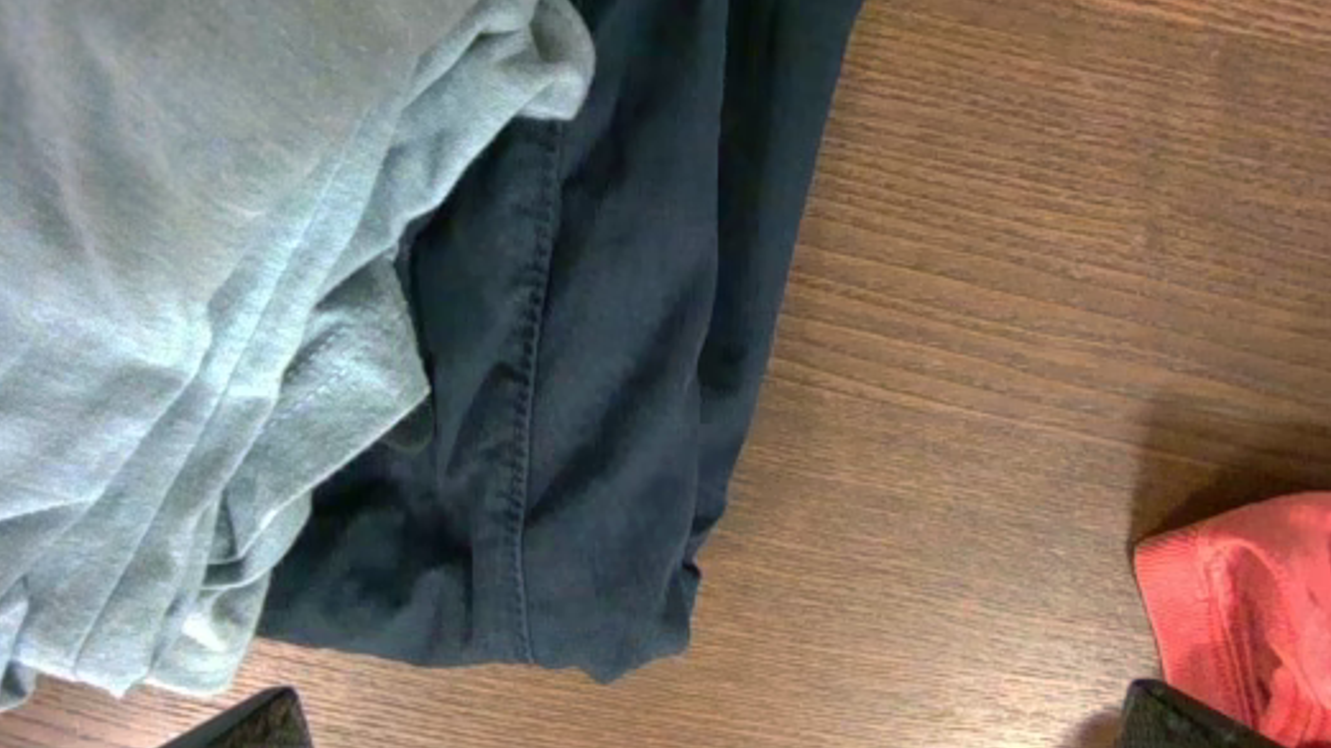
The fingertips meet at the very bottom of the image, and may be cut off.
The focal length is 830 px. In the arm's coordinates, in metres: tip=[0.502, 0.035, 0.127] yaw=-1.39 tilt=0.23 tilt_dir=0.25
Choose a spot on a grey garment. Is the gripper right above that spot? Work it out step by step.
Grey garment: at (192, 136)
Spot straight below the gripper: (725, 470)
Error right in the image ≈ -0.078 m
Error up in the image ≈ 0.070 m
Image right, in the arm's axes = (cos(yaw), sin(yaw)) = (cos(-1.39), sin(-1.39)) = (0.180, -0.984)
Image up, in the arm's axes = (-sin(yaw), cos(yaw)) = (0.984, 0.180)
Move = error right · image right + error up · image up = -0.078 · (0.180, -0.984) + 0.070 · (0.984, 0.180) = (0.055, 0.089) m
New position = tip + move = (0.502, 0.035) + (0.055, 0.089) = (0.557, 0.124) m
Distance to move = √(0.055² + 0.089²) = 0.105 m
Lined up (within 0.02 m)? 0.105 ≥ 0.02, so no
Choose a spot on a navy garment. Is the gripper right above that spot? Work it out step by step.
Navy garment: at (499, 539)
Spot straight below the gripper: (725, 470)
Error right in the image ≈ -0.049 m
Error up in the image ≈ -0.008 m
Image right, in the arm's axes = (cos(yaw), sin(yaw)) = (cos(-1.39), sin(-1.39)) = (0.180, -0.984)
Image up, in the arm's axes = (-sin(yaw), cos(yaw)) = (0.984, 0.180)
Move = error right · image right + error up · image up = -0.049 · (0.180, -0.984) + (-0.008) · (0.984, 0.180) = (-0.017, 0.047) m
New position = tip + move = (0.502, 0.035) + (-0.017, 0.047) = (0.485, 0.082) m
Distance to move = √((-0.017)² + 0.047²) = 0.050 m
Lined up (within 0.02 m)? 0.050 ≥ 0.02, so no
